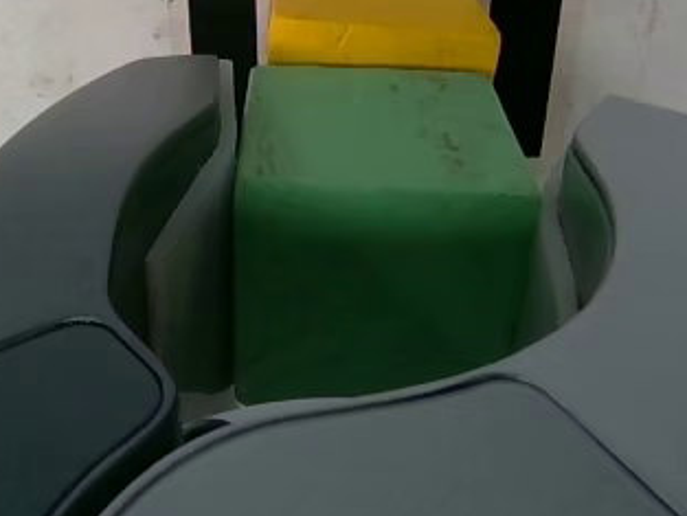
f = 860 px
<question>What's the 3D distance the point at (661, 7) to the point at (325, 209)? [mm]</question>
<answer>157 mm</answer>
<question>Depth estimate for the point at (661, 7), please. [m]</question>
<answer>0.23 m</answer>
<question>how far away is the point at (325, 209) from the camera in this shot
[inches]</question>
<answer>4 in</answer>
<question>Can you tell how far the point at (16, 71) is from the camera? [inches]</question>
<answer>9 in</answer>
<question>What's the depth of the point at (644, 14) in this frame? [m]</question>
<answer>0.23 m</answer>
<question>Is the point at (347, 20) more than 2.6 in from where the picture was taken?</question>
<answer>Yes</answer>
